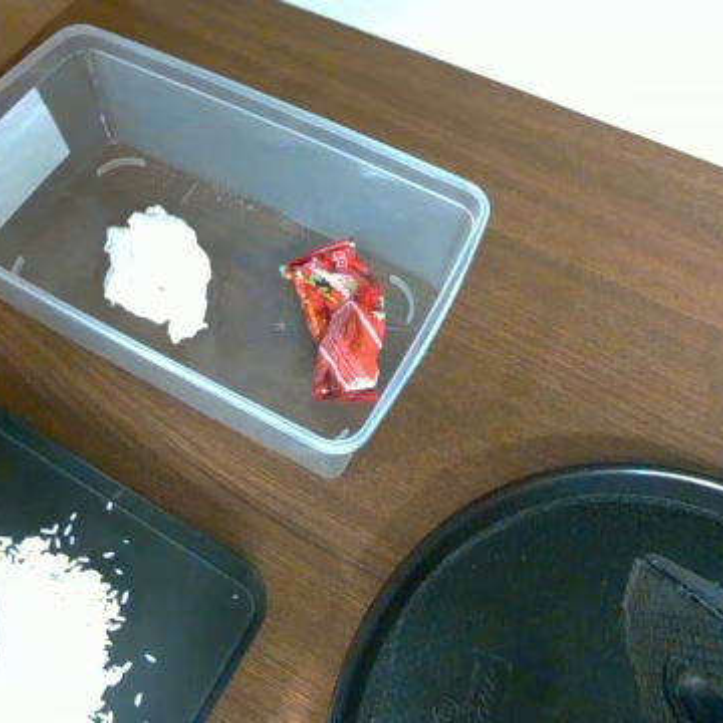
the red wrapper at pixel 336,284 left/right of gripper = right
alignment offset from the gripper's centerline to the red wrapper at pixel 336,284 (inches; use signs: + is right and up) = 1, -3
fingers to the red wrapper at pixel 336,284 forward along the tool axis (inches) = 13
